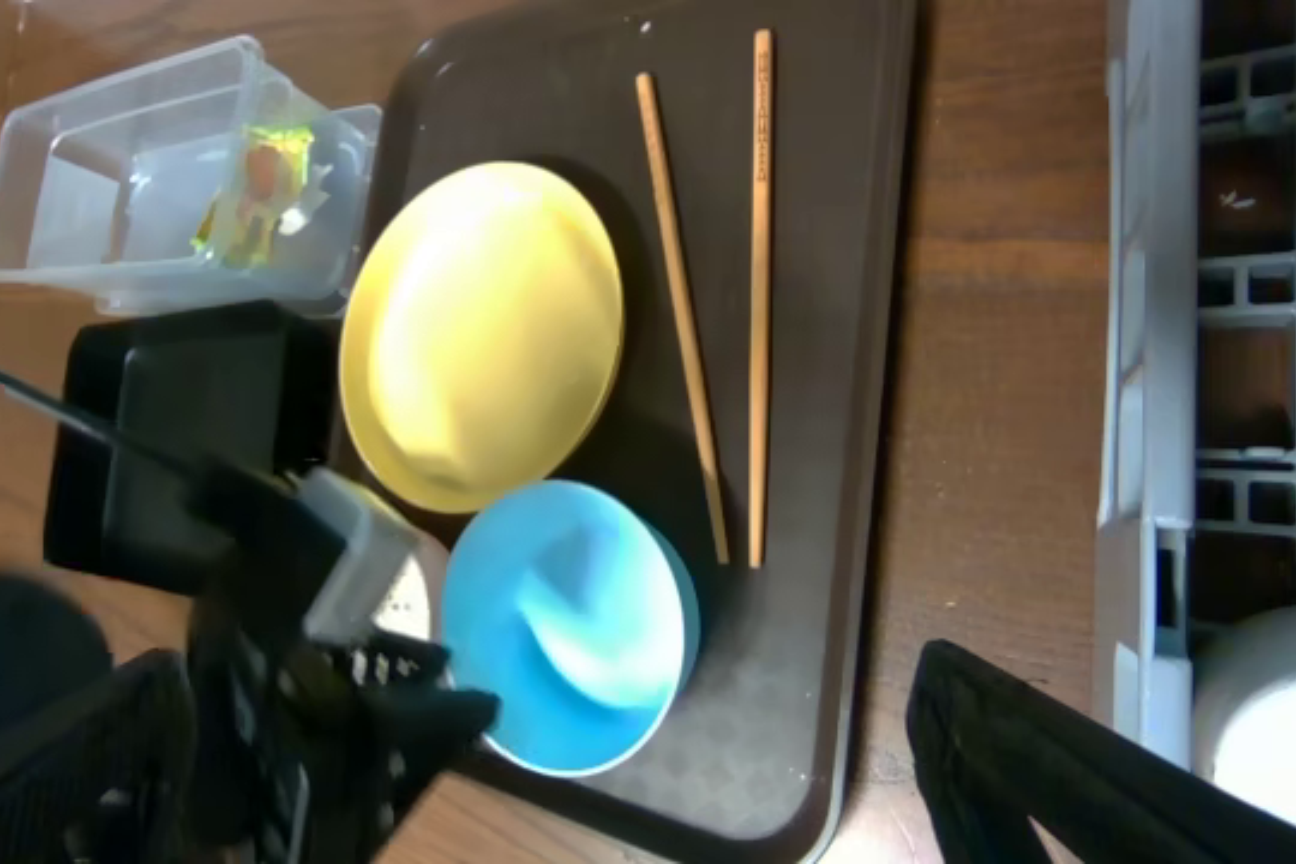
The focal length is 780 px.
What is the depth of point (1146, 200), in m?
0.190
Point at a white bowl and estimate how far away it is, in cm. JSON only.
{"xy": [1249, 697], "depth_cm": 16.9}
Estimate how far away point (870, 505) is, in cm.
29.7
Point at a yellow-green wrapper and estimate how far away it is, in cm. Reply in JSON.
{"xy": [255, 195], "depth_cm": 42.6}
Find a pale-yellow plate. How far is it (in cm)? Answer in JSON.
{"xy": [483, 334], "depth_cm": 41.7}
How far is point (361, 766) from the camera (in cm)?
23.7
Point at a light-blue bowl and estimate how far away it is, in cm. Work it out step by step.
Position in the image: (567, 627)
Edges: (504, 497), (635, 750)
Size in the image = √((635 - 504)² + (750 - 497)²) = 285 px
Physical size ≈ 11.7 cm
Distance = focal length × physical size / size in the image = 780 × 11.7 / 285 = 32.0 cm
